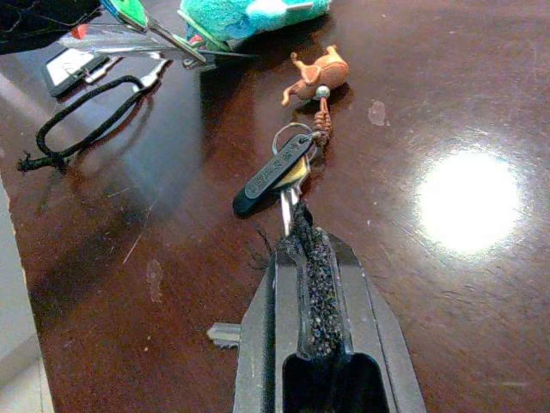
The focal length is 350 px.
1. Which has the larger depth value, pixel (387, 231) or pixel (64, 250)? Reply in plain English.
I'd go with pixel (64, 250).
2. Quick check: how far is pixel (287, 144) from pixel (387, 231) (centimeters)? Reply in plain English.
I'd say 5.7cm.
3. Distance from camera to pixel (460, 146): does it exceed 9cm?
Yes
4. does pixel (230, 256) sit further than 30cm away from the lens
No
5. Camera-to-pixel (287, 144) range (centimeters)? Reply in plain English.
15.2cm from the camera.
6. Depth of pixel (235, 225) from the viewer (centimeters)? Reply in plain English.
It's roughly 14.9cm from the lens.
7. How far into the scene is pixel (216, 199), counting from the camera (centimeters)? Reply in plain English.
16.4cm.
